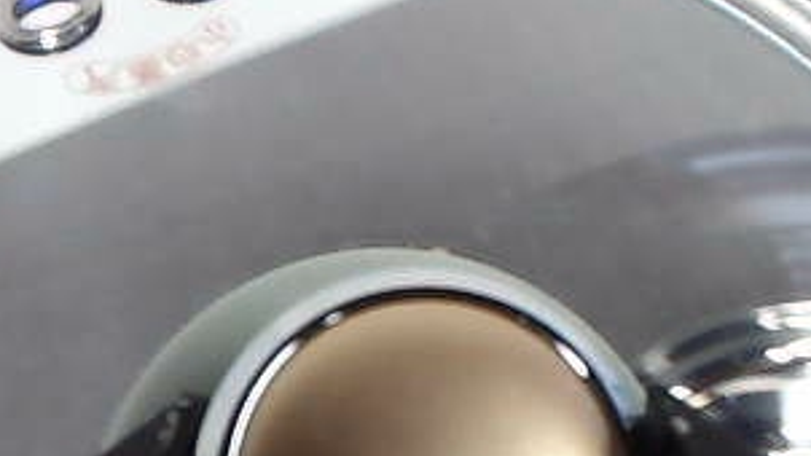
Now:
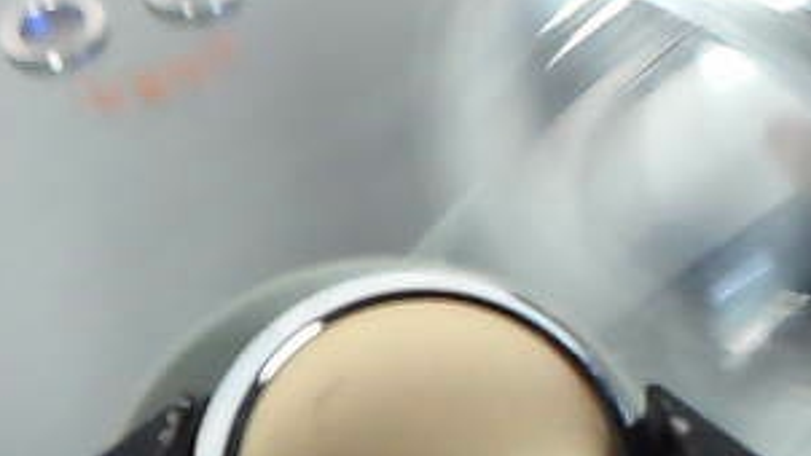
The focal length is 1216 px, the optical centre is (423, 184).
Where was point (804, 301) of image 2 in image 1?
out of view
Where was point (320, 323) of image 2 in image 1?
moved
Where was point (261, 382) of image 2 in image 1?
moved
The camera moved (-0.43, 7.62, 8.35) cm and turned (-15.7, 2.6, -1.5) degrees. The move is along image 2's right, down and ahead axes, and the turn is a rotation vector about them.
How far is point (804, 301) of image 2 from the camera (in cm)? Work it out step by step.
Same point in image 1: out of view, so can't triangulate
Depth ≈ 18.9 cm
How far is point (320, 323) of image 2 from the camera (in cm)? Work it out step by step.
Same point in image 1: it moved, so can't triangulate
Depth ≈ 11.5 cm
